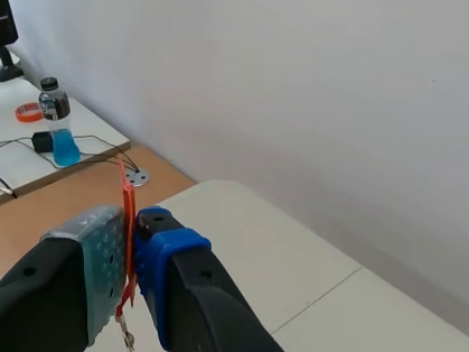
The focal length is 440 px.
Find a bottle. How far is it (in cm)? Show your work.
Position in the image: (53, 100)
Edges: (47, 77), (71, 163)
Apparent size = √((71 - 47)² + (163 - 77)²) = 89 px
Real size ≈ 22.4 cm
Distance = focal length · real size / apparent size = 440 · 22.4 / 89 = 110.7 cm
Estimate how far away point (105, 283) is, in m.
0.118
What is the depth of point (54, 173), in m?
1.116
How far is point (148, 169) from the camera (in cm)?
112.2
